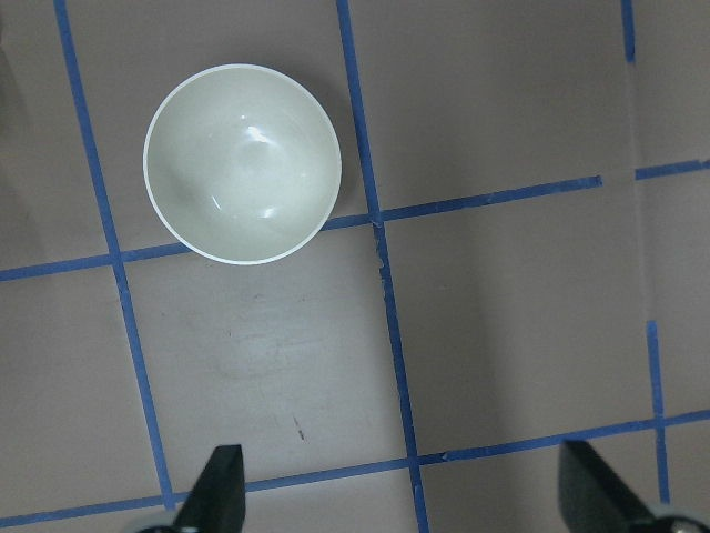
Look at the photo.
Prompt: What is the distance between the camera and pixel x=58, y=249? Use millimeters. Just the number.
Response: 469

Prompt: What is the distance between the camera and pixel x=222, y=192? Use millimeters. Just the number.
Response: 466

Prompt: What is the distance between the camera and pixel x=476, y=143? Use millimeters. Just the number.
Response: 460

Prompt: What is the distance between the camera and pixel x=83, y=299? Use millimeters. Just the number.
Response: 475

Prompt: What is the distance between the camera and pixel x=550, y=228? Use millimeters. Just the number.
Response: 470

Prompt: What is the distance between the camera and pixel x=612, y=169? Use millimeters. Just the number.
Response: 464

